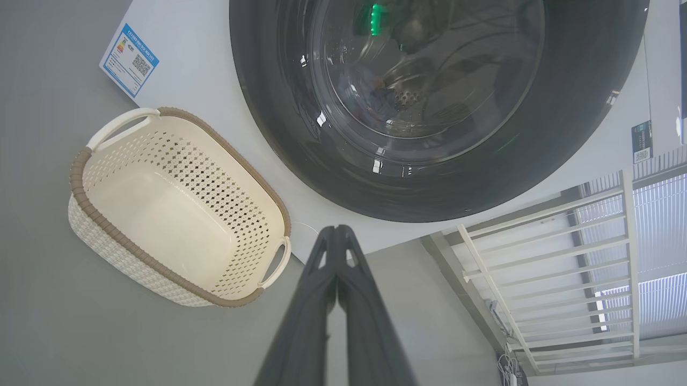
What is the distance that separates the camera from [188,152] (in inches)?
17.27

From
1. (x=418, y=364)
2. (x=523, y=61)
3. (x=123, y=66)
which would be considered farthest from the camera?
(x=418, y=364)

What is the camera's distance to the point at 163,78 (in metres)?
0.403

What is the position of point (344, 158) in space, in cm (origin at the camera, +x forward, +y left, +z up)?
(40.2, -0.2, 4.3)

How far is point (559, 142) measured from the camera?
316mm

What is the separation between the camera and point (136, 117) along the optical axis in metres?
0.318

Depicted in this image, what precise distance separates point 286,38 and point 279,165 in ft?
0.690

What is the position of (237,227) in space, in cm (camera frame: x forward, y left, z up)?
(51.9, 21.2, -8.1)

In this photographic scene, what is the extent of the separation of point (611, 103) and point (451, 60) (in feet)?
0.611

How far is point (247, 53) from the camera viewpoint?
326 millimetres

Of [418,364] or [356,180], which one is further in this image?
[418,364]

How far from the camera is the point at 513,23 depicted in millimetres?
292

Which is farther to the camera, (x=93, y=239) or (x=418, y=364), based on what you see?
(x=418, y=364)

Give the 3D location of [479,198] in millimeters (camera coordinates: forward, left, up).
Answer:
(380, -199, -16)

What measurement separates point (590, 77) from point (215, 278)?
1.979 feet

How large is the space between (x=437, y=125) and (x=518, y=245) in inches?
56.54

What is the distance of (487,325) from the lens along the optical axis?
164.2cm

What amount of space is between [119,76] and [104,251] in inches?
11.48

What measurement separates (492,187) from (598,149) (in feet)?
0.490

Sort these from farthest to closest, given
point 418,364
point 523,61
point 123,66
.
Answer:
point 418,364, point 123,66, point 523,61

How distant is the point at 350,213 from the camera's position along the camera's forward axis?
1.650 ft

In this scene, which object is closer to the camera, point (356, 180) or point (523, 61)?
point (523, 61)

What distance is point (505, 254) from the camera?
1520 millimetres
